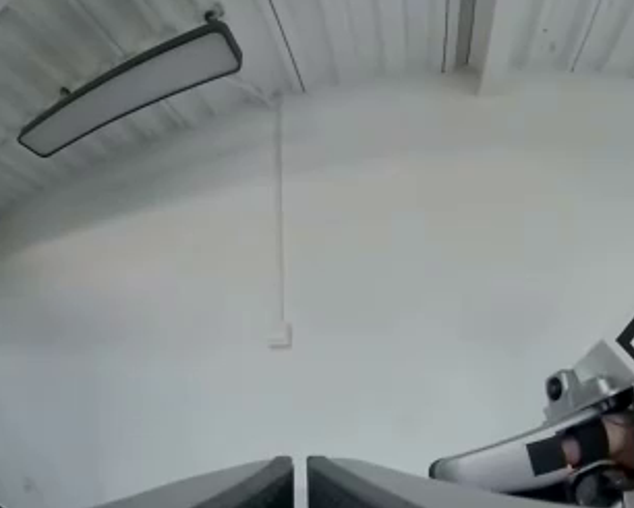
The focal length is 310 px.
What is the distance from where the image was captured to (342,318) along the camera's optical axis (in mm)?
1157

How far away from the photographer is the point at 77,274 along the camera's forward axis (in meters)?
1.59

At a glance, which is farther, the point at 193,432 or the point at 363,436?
the point at 193,432

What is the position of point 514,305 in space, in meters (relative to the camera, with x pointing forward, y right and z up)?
(1.040, 0.725, -0.169)

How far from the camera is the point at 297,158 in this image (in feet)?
4.85

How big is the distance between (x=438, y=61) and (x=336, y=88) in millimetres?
532

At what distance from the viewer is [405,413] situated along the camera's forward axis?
0.98 m

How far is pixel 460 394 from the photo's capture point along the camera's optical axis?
3.181 feet

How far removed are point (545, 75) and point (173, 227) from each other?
2.08 metres

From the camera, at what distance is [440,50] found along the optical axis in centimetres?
140.4

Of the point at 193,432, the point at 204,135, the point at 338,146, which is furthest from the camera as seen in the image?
the point at 204,135

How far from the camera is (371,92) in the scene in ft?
5.04

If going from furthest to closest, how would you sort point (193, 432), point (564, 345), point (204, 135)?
point (204, 135) → point (193, 432) → point (564, 345)

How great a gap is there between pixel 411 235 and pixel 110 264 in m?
1.55

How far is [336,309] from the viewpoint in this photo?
117.4cm

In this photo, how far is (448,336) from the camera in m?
1.05

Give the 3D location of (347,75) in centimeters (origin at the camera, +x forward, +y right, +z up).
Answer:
(156.2, 16.2, 92.9)

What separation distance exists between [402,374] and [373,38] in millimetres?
1470

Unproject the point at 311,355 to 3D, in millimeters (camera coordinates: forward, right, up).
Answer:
(1129, -17, -380)

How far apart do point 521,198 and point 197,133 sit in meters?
1.66

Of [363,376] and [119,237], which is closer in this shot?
[363,376]

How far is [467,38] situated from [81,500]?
3.04 m

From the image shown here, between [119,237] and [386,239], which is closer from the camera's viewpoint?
[386,239]
